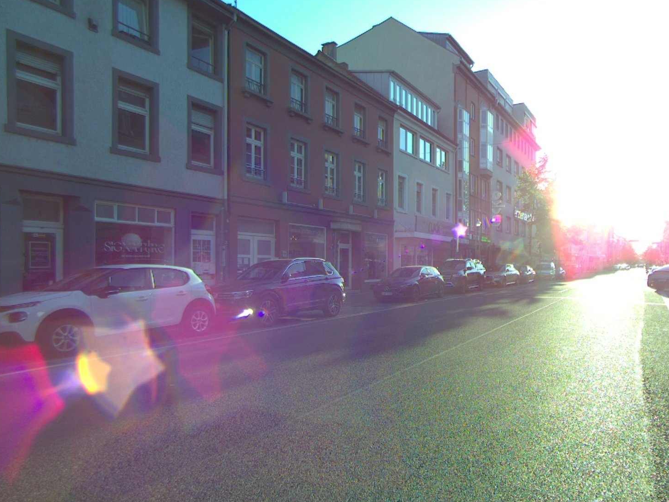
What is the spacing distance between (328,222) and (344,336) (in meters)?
12.2

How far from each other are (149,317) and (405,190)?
20.4m

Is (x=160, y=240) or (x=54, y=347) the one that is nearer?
(x=54, y=347)

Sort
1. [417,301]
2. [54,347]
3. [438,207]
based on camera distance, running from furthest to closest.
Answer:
[438,207], [417,301], [54,347]

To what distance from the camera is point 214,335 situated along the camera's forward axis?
930cm

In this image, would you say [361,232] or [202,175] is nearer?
[202,175]

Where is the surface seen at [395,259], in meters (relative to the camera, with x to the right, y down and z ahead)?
(3.58, 0.44, 26.09)

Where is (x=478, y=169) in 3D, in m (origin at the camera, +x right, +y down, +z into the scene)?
(12.40, -6.74, 38.18)

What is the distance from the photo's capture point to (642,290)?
2172 cm

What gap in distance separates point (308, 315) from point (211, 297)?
11.3 ft

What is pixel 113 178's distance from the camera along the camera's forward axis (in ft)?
42.4

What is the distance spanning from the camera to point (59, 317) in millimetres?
7611

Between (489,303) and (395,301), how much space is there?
3.64m

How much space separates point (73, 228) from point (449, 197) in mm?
26007

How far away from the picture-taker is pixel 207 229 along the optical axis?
15595mm

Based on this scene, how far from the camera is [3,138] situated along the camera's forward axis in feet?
35.8

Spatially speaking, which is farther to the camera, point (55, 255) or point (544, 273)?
point (544, 273)

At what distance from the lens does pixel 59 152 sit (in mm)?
11872

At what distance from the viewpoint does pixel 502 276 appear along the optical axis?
28885 mm

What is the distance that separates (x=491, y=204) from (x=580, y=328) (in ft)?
112

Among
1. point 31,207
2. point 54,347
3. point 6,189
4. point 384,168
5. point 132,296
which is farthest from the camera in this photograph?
point 384,168

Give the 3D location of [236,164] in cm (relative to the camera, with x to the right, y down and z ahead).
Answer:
(-341, -294, 1649)

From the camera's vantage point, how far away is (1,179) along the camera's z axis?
10.9m
